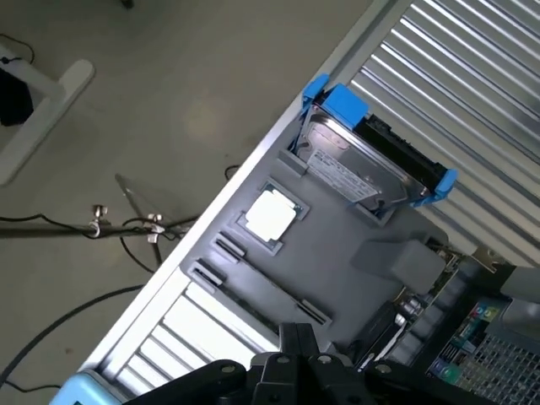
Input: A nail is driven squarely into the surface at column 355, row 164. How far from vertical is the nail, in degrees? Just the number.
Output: 89
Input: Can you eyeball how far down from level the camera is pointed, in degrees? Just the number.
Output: 83
